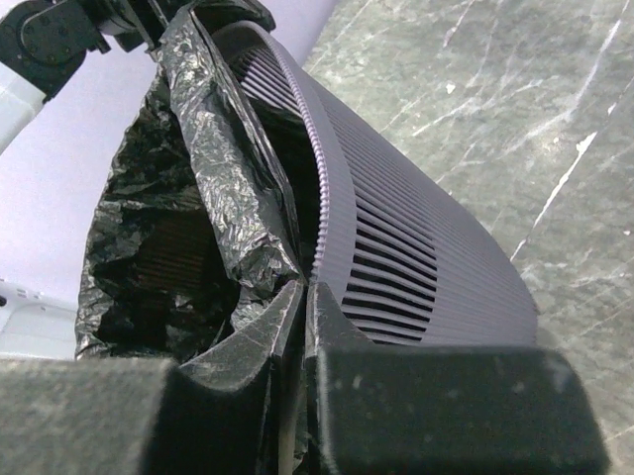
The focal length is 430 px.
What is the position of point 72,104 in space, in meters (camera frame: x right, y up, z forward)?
(-0.353, 0.193, 0.621)

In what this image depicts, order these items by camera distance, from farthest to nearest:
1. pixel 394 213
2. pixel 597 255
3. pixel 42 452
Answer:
pixel 597 255, pixel 394 213, pixel 42 452

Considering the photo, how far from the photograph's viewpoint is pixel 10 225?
0.652 metres

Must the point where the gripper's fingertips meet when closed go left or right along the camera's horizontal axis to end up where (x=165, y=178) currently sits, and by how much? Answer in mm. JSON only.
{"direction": "left", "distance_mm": 120}

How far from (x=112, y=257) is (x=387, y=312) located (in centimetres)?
25.4

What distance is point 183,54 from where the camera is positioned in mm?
229

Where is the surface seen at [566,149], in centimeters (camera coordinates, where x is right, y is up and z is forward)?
(23.5, 8.3, 39.9)

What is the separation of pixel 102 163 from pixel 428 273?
617 mm

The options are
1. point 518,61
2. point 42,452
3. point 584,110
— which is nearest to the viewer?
point 42,452

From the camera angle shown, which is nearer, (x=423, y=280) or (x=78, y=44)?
(x=423, y=280)

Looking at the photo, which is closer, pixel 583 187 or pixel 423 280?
pixel 423 280

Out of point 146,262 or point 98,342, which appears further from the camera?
point 146,262

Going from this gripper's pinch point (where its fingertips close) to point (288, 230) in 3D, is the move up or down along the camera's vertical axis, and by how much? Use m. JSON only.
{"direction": "up", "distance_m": 0.021}

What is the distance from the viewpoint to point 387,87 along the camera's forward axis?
0.590m

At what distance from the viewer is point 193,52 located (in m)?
0.226

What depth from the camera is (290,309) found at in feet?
0.369

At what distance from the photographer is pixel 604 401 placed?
1.080 ft

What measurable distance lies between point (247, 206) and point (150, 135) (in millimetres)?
207

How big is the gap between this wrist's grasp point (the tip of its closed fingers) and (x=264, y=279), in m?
0.018

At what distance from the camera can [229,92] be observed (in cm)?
20.6

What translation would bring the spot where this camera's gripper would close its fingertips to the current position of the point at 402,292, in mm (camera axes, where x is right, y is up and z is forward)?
(45, -9, 58)

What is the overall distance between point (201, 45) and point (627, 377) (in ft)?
1.238

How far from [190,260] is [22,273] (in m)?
0.492

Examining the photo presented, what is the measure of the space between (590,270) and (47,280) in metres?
0.774

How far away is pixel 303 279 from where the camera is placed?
152 mm

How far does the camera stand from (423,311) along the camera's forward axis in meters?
0.216

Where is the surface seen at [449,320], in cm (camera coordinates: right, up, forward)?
(7.3, -4.6, 23.7)
